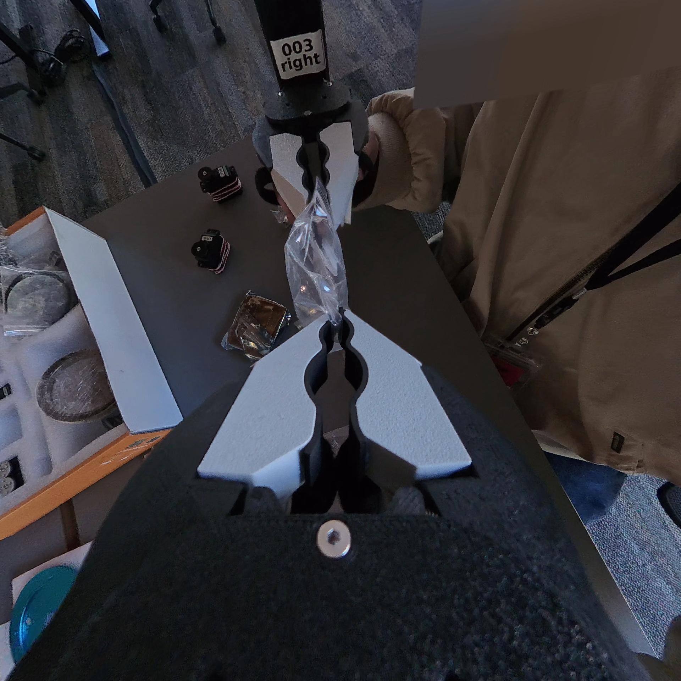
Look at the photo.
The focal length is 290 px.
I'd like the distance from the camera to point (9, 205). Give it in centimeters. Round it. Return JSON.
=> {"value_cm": 156}
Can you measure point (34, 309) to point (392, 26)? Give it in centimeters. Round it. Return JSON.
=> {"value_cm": 193}
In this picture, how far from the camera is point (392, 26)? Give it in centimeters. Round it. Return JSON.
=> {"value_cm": 139}
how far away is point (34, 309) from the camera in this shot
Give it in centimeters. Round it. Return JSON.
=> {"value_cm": 35}
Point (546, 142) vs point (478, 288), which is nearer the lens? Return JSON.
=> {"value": "point (546, 142)"}
